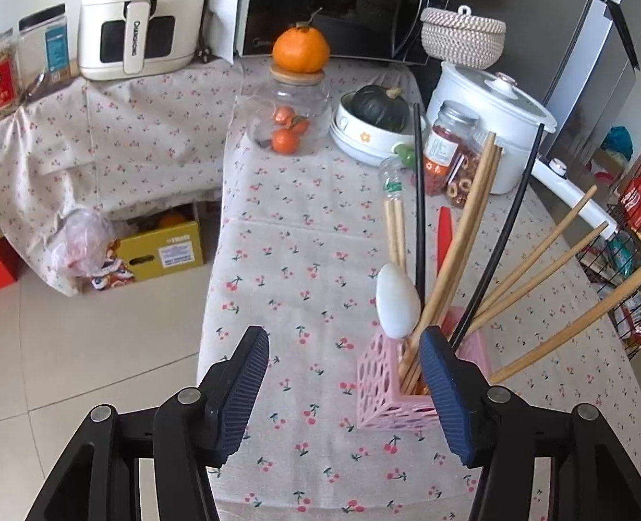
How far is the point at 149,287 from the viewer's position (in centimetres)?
64.6

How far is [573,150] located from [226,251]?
3.576 ft

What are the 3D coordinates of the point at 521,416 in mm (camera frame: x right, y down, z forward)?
(50, 40, 62)

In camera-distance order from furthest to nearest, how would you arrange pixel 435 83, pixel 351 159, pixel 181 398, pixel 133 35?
1. pixel 435 83
2. pixel 351 159
3. pixel 133 35
4. pixel 181 398

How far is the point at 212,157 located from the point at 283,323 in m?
0.442

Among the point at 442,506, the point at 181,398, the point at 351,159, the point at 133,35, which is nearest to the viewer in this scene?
the point at 181,398

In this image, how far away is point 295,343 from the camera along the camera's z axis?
0.297m

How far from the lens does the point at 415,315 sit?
19.4 centimetres

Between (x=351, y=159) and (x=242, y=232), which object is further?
(x=351, y=159)

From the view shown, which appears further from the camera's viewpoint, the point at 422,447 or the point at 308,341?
the point at 308,341

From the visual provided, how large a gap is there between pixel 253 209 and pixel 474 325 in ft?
0.958

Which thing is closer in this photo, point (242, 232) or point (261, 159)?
point (242, 232)

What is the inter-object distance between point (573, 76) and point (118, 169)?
98.4 centimetres

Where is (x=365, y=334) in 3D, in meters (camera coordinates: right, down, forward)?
(0.045, 0.075, 0.316)

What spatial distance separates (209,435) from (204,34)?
2.126ft

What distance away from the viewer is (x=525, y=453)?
5.1 centimetres

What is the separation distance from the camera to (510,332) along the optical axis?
0.341 meters

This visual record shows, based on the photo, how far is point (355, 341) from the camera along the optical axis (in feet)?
1.013

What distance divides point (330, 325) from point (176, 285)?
1.579 ft

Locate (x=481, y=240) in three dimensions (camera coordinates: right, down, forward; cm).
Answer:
(24.6, -3.0, 44.7)

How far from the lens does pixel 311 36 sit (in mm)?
370

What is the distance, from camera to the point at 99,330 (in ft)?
1.811

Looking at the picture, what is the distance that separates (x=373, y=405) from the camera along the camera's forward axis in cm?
21.5
